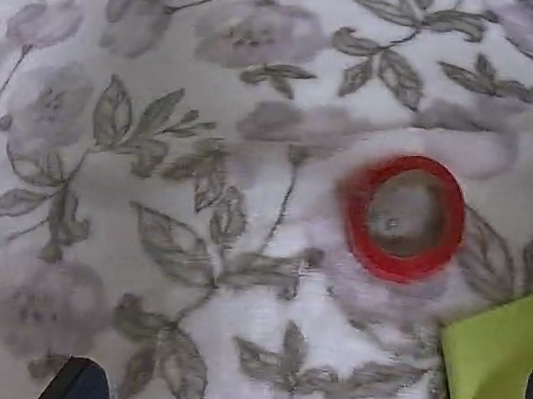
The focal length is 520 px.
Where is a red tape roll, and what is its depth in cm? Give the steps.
Location: (398, 269)
Edges: (386, 160), (425, 278)
Size in the image = sqrt((425 - 386)^2 + (278 - 160)^2) = 124 px
Actual size ≈ 5.7 cm
Depth = focal length * actual size / size in the image = 520 * 5.7 / 124 = 23.9 cm
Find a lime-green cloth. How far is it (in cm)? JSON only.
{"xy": [492, 353], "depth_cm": 21.2}
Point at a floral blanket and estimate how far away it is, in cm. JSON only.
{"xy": [97, 136], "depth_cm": 27.1}
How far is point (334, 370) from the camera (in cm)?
22.0
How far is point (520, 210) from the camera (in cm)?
24.2
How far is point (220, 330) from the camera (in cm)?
22.9
